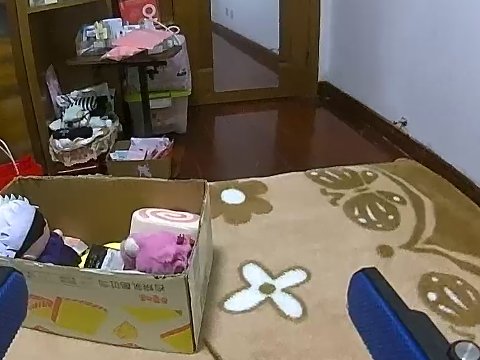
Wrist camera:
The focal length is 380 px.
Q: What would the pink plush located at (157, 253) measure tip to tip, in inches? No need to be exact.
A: Roughly 2 in
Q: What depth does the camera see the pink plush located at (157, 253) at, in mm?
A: Roughly 295 mm
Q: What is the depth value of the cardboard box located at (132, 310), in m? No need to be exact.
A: Roughly 0.31 m
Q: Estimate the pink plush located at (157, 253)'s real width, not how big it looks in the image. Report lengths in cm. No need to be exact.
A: Roughly 3 cm
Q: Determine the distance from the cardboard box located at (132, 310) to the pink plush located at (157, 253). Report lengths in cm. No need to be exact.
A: Roughly 6 cm
